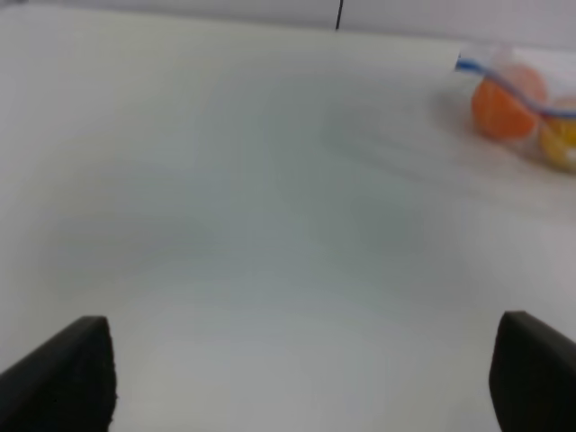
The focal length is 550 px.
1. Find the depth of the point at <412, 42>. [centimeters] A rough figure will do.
59 cm.
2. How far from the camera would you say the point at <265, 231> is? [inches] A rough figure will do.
15 in.
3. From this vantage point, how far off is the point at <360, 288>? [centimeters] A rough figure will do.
34 cm.
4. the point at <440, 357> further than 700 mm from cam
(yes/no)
No.
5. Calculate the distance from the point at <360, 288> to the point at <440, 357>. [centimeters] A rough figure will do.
6 cm.
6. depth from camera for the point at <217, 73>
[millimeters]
519 mm.
